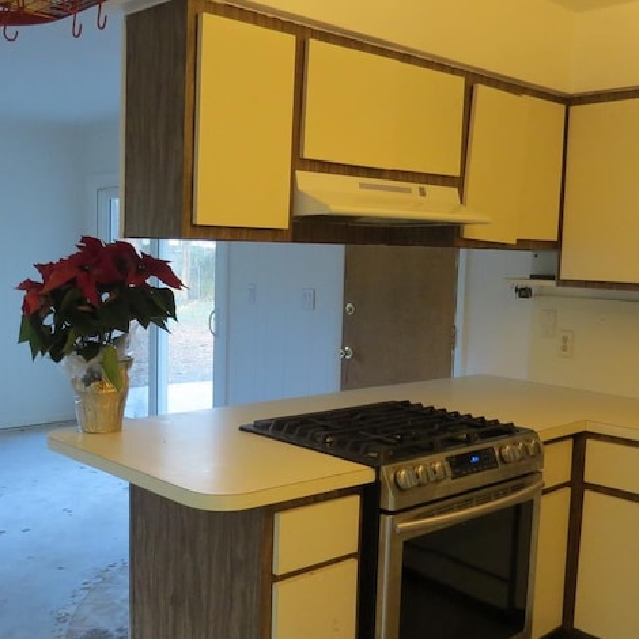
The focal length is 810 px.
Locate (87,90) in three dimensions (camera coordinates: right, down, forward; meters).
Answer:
(-1.46, -1.44, 5.15)

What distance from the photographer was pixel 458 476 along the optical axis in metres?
2.20

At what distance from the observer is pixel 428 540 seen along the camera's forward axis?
2176mm

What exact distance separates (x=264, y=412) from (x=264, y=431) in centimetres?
36

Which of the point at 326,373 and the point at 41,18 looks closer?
the point at 41,18

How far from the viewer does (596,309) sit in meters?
3.33

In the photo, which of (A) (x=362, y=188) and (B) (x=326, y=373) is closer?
(A) (x=362, y=188)

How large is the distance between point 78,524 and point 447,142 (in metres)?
2.85

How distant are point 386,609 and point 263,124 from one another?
1358 mm

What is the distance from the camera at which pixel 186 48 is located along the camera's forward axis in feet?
7.05

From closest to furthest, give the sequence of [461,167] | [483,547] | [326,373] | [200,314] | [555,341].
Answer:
[483,547], [461,167], [555,341], [326,373], [200,314]

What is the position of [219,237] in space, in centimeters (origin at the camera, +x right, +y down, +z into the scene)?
(-28, -23, 227)

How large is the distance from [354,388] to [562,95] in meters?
1.77

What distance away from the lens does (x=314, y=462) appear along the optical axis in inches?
81.0

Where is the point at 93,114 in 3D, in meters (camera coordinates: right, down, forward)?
(-1.69, -1.52, 6.11)

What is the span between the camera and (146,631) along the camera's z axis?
2314 millimetres

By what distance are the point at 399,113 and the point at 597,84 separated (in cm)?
103

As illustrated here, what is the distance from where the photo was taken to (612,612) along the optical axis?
108 inches

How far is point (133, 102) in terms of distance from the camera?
2337 millimetres

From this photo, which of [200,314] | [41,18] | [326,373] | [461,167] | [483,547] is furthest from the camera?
[200,314]

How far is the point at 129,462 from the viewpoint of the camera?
201 cm

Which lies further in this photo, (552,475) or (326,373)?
(326,373)

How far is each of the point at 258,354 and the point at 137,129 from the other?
8.95ft
